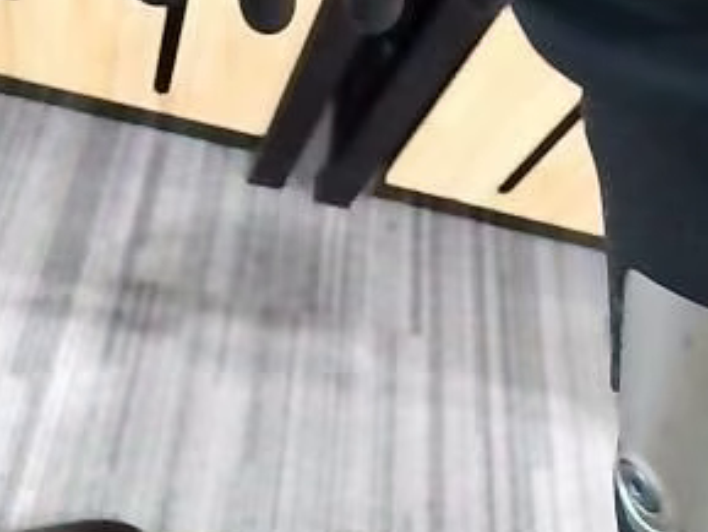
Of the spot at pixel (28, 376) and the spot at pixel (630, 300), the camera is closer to the spot at pixel (630, 300).
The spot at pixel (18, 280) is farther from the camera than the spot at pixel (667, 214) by 56 cm.
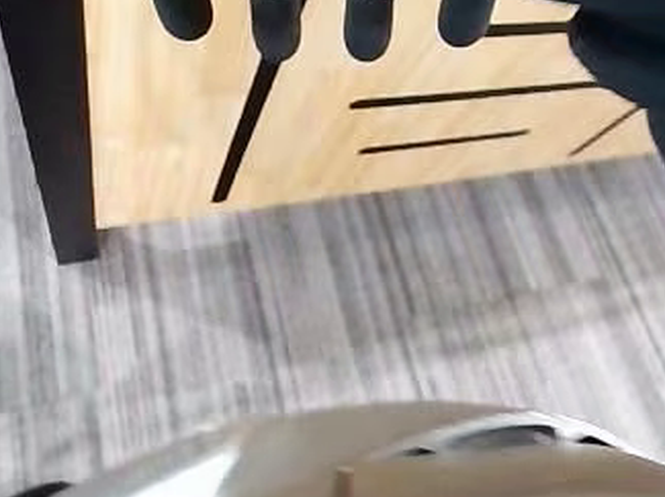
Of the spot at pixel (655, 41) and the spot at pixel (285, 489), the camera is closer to the spot at pixel (655, 41).
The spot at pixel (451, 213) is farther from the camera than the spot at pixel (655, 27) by 66 cm.
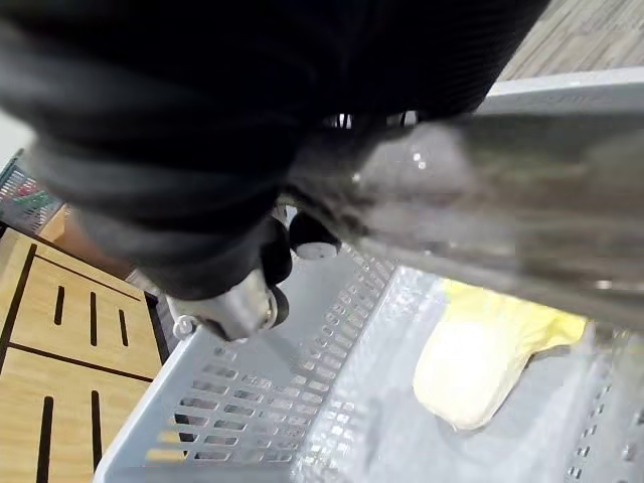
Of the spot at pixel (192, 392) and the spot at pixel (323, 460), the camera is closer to the spot at pixel (192, 392).
